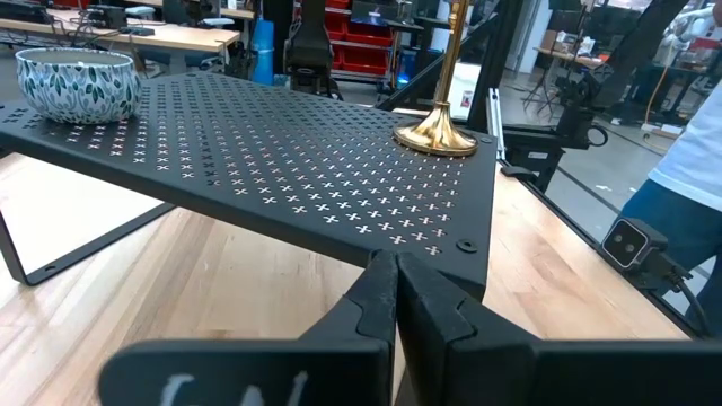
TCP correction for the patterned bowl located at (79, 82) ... Left 0.175 m and up 0.051 m.
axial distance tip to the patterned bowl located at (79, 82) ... 0.123 m.
